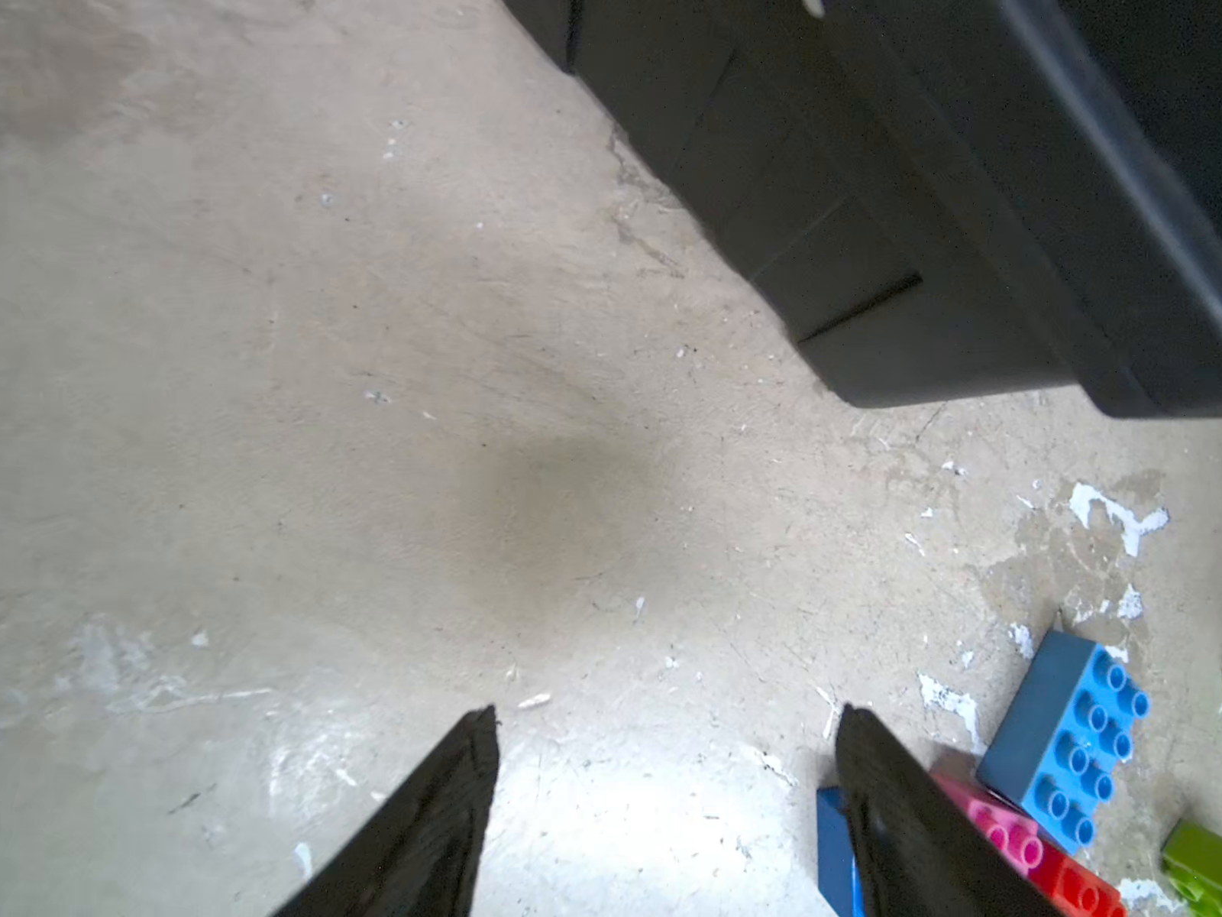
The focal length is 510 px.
I'm wondering how far the black toolbox @ (1057, 198) is from the long blue brick @ (1066, 738). Give it in inches. Reply in plain English.
Roughly 7.4 inches.

Can you tell how far the long blue brick is from the camera, in inches? Reply in plain English.
That's 7.2 inches.

What is the longest measurement of the long blue brick, in inches? Reply in plain English.
2.4 inches, roughly.

